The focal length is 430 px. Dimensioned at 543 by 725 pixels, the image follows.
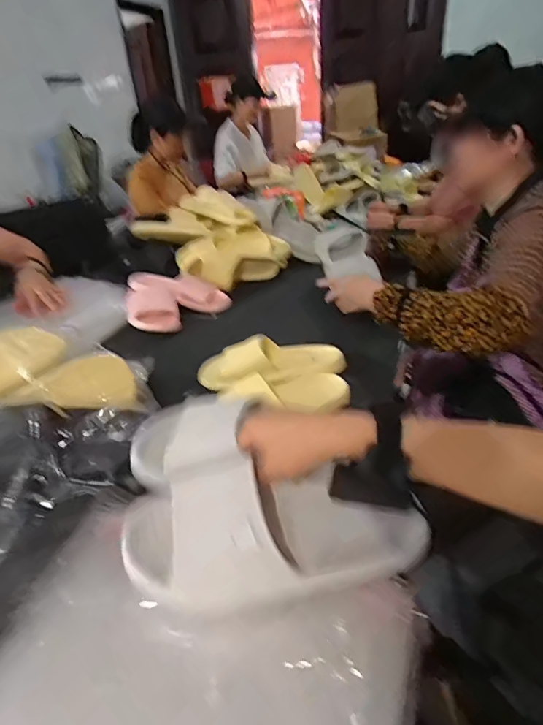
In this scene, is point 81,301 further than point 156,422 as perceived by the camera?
Yes

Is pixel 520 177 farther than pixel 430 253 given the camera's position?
No

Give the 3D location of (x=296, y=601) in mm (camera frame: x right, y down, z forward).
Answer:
(20, 194, 353)

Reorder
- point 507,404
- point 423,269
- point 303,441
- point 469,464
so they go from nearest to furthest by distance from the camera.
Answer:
point 469,464 → point 303,441 → point 507,404 → point 423,269

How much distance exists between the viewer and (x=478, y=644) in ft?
2.152

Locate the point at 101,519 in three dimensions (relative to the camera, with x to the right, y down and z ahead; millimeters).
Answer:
(-172, 158, 438)

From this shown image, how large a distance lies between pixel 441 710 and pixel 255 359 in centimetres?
63.8

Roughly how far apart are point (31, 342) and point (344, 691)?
60.7 centimetres

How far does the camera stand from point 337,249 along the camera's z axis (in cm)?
107.2

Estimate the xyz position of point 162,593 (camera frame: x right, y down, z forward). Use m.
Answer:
(-0.088, 0.186, 0.349)

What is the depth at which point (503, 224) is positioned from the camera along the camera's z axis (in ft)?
2.785

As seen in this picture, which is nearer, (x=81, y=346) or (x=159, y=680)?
(x=159, y=680)

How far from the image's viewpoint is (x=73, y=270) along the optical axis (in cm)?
169.2

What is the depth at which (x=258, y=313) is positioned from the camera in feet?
3.842

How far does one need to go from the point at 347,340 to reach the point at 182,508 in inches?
30.67

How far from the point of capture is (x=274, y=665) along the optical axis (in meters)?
0.344

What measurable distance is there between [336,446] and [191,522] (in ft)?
0.444

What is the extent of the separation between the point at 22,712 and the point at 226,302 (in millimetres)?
864

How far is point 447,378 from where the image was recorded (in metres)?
1.100

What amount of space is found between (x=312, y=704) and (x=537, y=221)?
32.45 inches

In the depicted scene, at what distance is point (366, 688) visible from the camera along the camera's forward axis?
12.87 inches

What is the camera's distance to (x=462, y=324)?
2.333 feet

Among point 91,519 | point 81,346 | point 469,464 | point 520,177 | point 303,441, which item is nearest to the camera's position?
point 469,464
